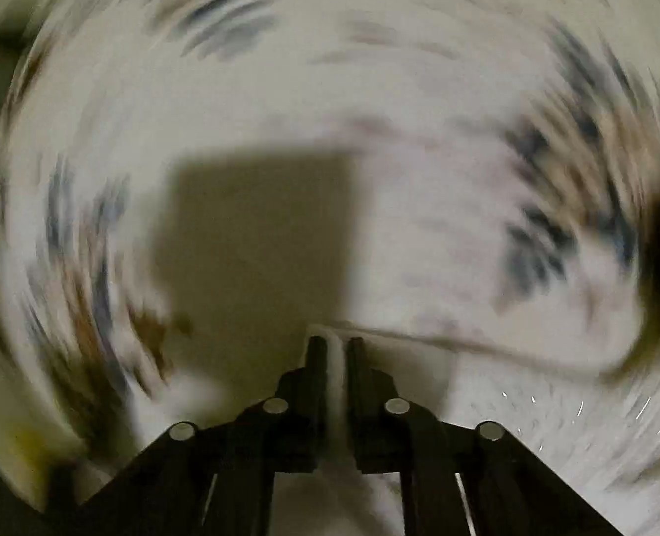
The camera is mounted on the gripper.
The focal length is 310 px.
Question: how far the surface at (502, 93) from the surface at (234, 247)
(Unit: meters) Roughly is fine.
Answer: 0.10

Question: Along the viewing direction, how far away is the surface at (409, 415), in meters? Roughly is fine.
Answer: 0.07

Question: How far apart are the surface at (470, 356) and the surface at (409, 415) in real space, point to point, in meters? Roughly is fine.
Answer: 0.03

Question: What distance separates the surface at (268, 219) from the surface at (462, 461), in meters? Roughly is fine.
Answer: 0.09

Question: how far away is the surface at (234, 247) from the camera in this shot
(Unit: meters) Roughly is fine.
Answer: 0.09

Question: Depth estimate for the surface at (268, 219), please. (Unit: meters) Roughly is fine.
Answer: 0.09

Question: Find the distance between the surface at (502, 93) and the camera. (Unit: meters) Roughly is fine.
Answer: 0.08

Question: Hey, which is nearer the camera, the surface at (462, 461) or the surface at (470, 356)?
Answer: surface at (462, 461)

